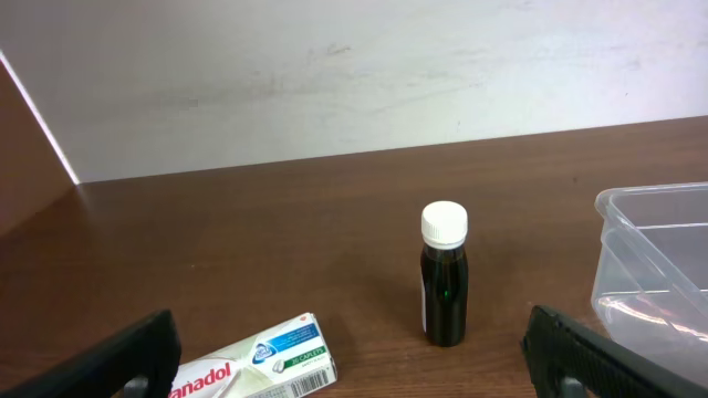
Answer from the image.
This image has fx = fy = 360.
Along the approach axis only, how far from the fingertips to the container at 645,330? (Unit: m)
Approx. 0.124 m.
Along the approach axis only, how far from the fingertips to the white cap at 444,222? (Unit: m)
Approx. 0.133 m.
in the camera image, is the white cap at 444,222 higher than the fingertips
Yes.
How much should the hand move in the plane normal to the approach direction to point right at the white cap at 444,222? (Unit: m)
Move the gripper 0.058 m right and 0.044 m down.
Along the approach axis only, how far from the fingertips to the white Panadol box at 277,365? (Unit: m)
Approx. 0.102 m.
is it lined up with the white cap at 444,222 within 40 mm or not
No.
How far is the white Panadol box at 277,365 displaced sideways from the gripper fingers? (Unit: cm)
Looks like 5.4 cm left.
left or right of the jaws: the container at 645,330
Right, I think.
